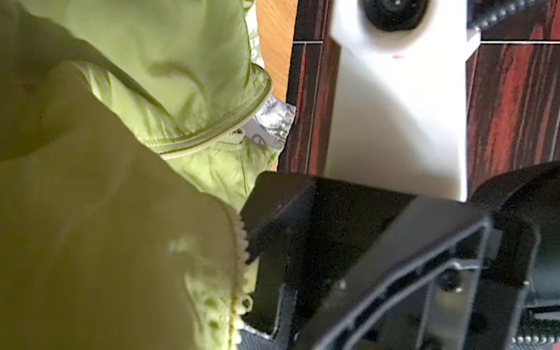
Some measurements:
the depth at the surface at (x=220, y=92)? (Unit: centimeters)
41.0 centimeters

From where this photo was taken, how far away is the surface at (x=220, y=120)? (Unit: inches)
16.4 inches

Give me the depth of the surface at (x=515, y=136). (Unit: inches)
29.1 inches

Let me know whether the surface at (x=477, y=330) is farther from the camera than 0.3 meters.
No

